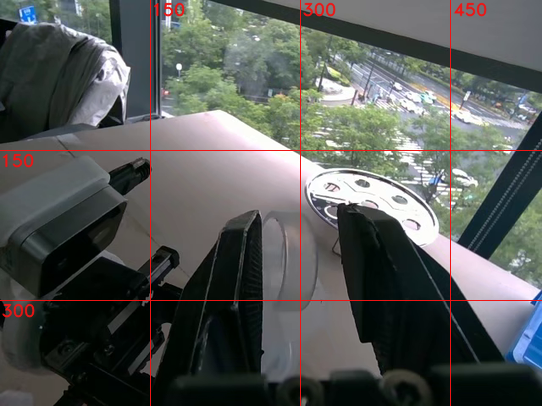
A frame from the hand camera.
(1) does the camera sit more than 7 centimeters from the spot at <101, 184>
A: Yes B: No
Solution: A
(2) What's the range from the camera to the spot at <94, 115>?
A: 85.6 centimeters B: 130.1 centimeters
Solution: A
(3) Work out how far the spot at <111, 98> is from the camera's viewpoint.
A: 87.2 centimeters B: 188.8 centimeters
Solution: A
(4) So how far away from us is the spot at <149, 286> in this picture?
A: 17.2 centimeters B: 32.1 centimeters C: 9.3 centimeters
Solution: A
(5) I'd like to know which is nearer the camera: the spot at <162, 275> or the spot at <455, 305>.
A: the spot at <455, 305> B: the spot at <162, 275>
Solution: A
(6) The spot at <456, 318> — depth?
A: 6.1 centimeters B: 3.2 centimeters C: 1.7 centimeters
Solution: A
